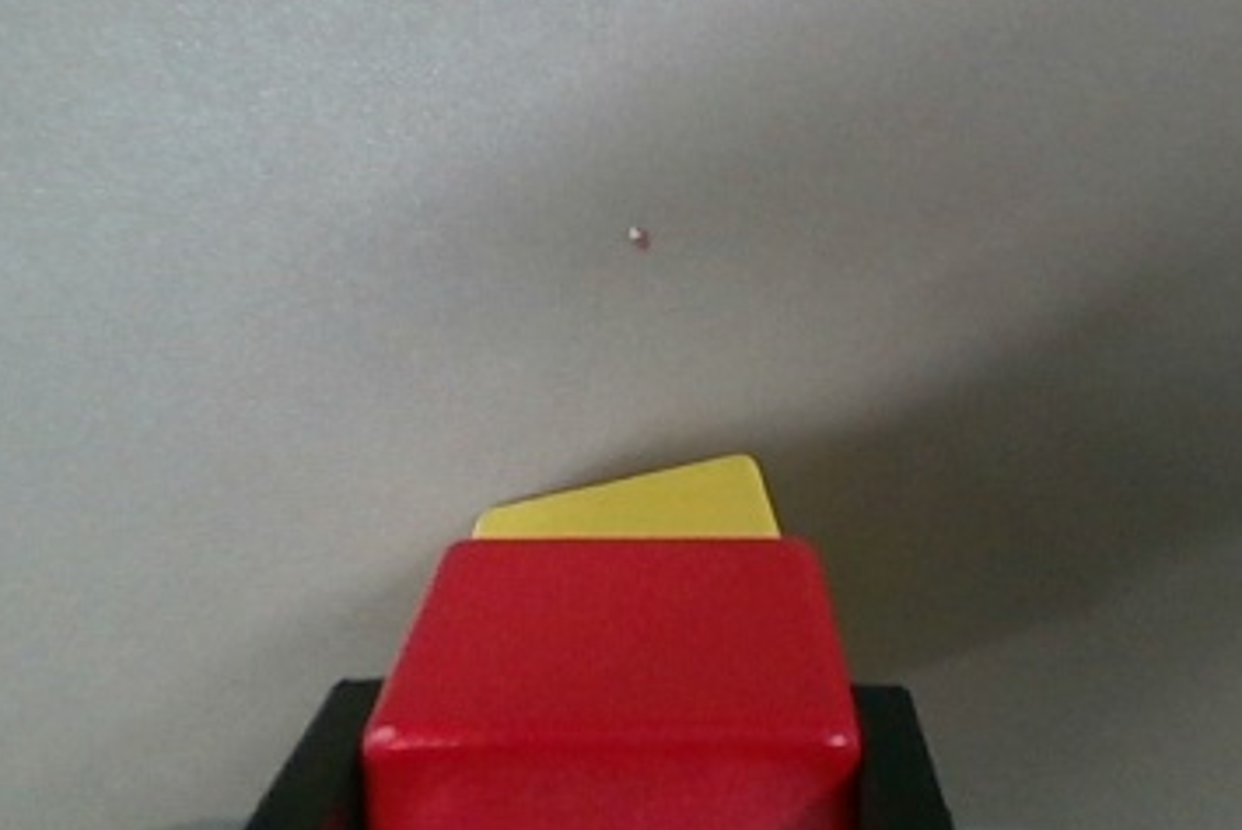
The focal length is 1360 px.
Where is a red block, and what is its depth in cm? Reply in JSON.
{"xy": [610, 737], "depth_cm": 13.3}
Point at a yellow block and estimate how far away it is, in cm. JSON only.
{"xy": [711, 499], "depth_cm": 22.9}
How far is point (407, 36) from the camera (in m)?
0.226
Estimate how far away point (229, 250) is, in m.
0.229
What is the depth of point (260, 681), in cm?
23.8
